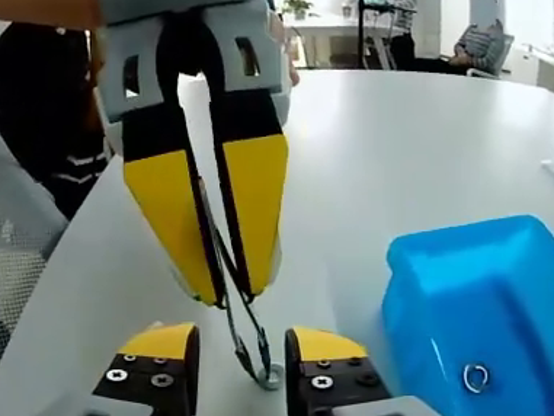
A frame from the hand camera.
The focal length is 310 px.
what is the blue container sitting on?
a white table

camera to the spot at column 207, row 316 distance pls
In cm, please. Format: JSON
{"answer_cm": 17.5}

Is the container located at column 425, row 300 further back in the scene than the tweezers located at column 250, row 344? Format: JSON
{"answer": false}

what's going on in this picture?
a gripper with yellow and black fingers is above a white table, with metal tweezers holding a small ring and a blue container off to the right.

need distance the tweezers located at column 250, row 344 to the container located at column 425, row 300
In cm, please. Format: JSON
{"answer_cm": 9.6}

